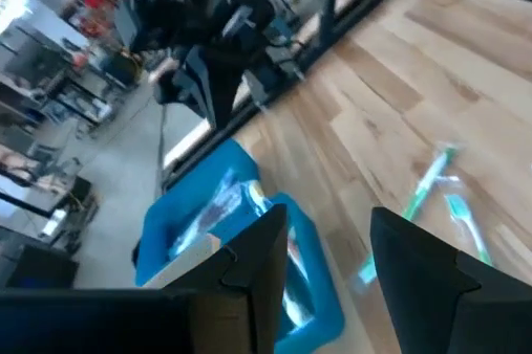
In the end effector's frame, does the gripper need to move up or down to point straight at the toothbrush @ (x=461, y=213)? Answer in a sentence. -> In the gripper frame, pointing straight at the toothbrush @ (x=461, y=213) requires the gripper to move down.
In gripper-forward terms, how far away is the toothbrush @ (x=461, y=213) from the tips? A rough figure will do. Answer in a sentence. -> The forward distance from the fingertips along the gripper's pointing direction to the toothbrush @ (x=461, y=213) is 0.22 meters.
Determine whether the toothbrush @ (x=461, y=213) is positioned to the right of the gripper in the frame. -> yes
